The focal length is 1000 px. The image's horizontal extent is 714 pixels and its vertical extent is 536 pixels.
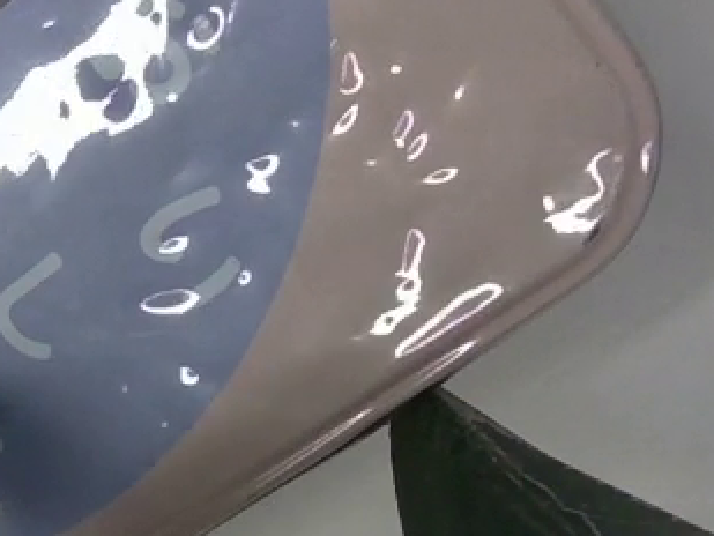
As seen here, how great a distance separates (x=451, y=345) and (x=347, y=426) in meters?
0.018

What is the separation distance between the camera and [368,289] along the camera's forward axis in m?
0.131

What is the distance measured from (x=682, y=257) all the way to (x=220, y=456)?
0.317 feet

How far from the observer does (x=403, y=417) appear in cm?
14.6

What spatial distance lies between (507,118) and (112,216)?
0.053m

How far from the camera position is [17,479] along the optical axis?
14.3cm

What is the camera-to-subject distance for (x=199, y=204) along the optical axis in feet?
0.433

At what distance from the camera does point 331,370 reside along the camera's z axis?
0.135 metres

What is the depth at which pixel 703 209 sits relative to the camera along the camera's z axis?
0.190m

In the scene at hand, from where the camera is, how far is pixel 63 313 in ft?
0.450

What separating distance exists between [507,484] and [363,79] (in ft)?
0.169

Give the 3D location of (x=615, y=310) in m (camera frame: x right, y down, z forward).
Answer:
(0.046, 0.008, 0.195)

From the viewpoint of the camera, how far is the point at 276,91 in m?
0.128

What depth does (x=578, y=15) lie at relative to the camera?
121mm

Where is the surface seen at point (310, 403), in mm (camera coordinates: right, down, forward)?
(-7, 18, 136)

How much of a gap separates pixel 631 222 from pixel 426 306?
0.027m

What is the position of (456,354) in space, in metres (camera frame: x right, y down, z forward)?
(0.012, 0.011, 0.135)
